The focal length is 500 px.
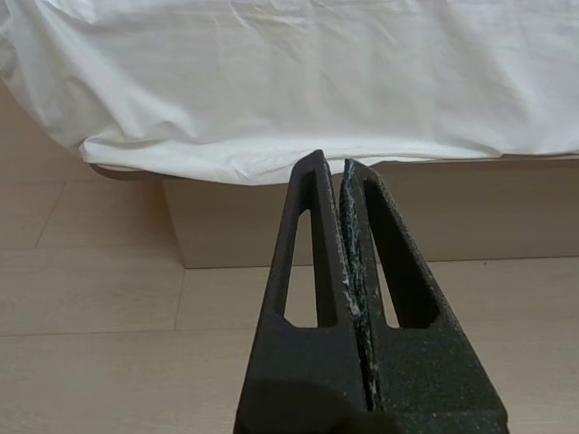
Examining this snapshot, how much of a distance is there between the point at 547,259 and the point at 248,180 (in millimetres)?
630

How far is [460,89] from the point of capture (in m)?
0.615

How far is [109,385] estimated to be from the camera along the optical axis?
792 millimetres

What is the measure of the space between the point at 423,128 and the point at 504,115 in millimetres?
102

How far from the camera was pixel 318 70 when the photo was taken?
2.009 feet

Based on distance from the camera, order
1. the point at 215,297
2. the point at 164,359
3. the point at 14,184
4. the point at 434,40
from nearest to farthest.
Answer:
the point at 434,40
the point at 164,359
the point at 215,297
the point at 14,184

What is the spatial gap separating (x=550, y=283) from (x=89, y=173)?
985 mm

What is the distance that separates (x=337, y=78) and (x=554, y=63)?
0.866ft

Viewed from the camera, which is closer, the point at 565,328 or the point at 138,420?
the point at 138,420

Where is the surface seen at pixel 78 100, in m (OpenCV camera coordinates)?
(-0.269, -0.149, 0.637)

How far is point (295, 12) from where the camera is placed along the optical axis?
0.566 m

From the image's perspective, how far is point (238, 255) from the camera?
91.7 centimetres

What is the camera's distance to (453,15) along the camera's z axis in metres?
0.557

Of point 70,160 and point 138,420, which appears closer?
point 138,420

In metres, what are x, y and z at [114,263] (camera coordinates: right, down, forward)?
(-0.331, 0.088, 0.956)

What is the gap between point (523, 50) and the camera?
0.578 meters

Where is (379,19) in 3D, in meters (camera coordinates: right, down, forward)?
(0.104, -0.229, 0.567)

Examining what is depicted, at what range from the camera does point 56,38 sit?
0.585m

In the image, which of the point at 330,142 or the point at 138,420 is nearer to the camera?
the point at 330,142

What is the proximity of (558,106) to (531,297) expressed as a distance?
1.312 feet

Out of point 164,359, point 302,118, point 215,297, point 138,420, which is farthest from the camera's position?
point 215,297

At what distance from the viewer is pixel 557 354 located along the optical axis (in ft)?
2.658

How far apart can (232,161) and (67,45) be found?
0.790 feet
